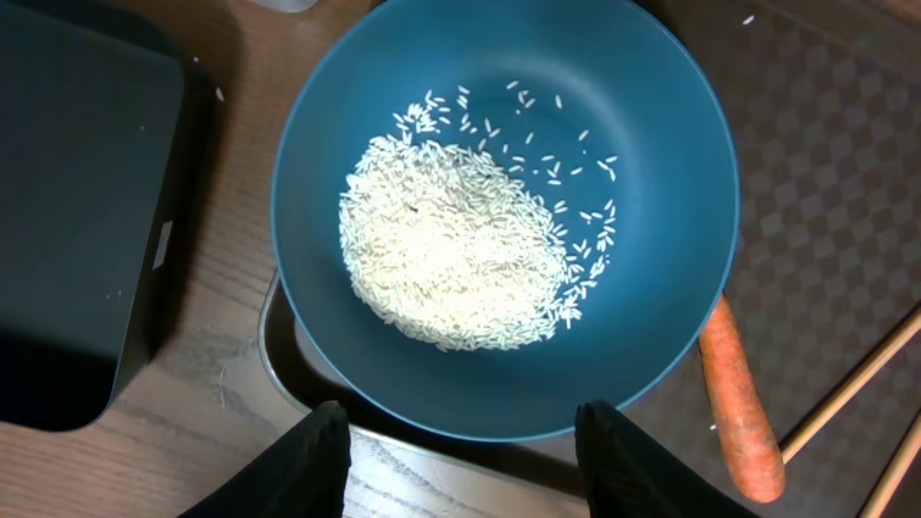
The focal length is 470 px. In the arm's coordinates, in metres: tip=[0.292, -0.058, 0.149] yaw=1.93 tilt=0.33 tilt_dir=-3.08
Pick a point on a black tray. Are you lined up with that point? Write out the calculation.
Black tray: at (816, 78)
Where the gripper would land: (433, 285)
Gap right in the picture ≈ 0.204 m
Gap up in the picture ≈ 0.111 m
Picture right, in the arm's axes = (cos(yaw), sin(yaw)) = (cos(1.93), sin(1.93)) = (-0.352, 0.936)
Picture up, in the arm's axes = (-sin(yaw), cos(yaw)) = (-0.936, -0.352)
Move = gap right * picture right + gap up * picture up = 0.204 * (-0.352, 0.936) + 0.111 * (-0.936, -0.352) = (-0.176, 0.152) m
New position = tip + move = (0.292, -0.058) + (-0.176, 0.152) = (0.116, 0.094) m
Distance to move = sqrt((-0.176)^2 + 0.152^2) = 0.233 m
Lined up (within 0.02 m)? 0.233 >= 0.02, so no
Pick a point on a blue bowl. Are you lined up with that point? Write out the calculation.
Blue bowl: at (586, 49)
Where the gripper would land: (433, 285)
Gap right in the picture ≈ 0.070 m
Gap up in the picture ≈ 0.113 m
Picture right, in the arm's axes = (cos(yaw), sin(yaw)) = (cos(1.93), sin(1.93)) = (-0.352, 0.936)
Picture up, in the arm's axes = (-sin(yaw), cos(yaw)) = (-0.936, -0.352)
Move = gap right * picture right + gap up * picture up = 0.070 * (-0.352, 0.936) + 0.113 * (-0.936, -0.352) = (-0.130, 0.026) m
New position = tip + move = (0.292, -0.058) + (-0.130, 0.026) = (0.162, -0.032) m
Distance to move = sqrt((-0.130)^2 + 0.026^2) = 0.133 m
Lined up (within 0.02 m)? 0.133 >= 0.02, so no
